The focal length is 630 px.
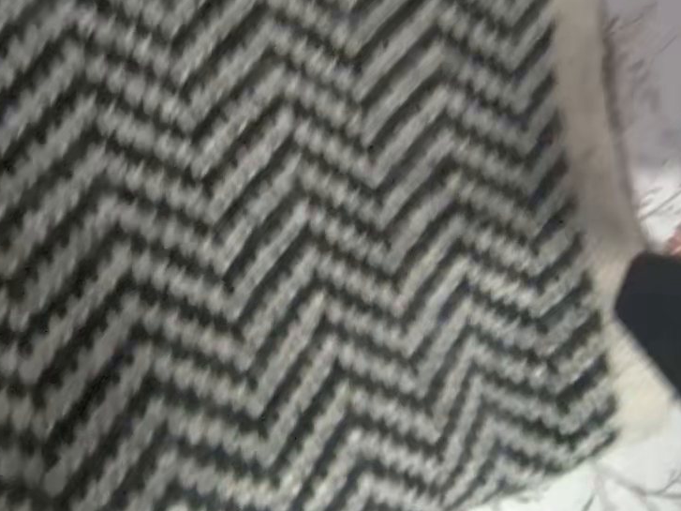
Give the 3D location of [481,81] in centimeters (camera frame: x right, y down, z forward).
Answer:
(3.0, -3.9, 16.5)

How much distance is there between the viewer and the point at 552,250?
18.5 cm

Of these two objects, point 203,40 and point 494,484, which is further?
point 494,484

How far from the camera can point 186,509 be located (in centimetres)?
14.2

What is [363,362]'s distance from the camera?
6.26 inches

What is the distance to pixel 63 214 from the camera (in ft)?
0.39

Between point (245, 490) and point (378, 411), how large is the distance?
0.04 metres

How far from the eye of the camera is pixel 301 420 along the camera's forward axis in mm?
153

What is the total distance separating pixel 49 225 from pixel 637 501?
199mm

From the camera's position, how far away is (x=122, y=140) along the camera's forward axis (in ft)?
0.40

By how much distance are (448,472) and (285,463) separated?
4.8 cm

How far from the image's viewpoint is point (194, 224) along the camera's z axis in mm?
131

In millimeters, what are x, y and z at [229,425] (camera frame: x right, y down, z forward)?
(-26, 36, 144)

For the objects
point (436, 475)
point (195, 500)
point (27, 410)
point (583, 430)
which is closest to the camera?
point (27, 410)

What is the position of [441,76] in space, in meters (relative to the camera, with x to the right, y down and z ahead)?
(0.021, -0.039, 0.158)

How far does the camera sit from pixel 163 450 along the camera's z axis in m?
0.14

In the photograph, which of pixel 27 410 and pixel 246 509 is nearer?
pixel 27 410

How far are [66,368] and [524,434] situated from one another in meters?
0.13

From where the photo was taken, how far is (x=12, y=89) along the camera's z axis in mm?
109

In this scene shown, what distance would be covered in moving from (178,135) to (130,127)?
1.0 cm

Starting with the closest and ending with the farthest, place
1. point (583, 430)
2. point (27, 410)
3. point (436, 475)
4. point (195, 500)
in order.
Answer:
point (27, 410)
point (195, 500)
point (436, 475)
point (583, 430)

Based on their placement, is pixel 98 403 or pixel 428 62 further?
pixel 428 62

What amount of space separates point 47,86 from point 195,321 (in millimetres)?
56
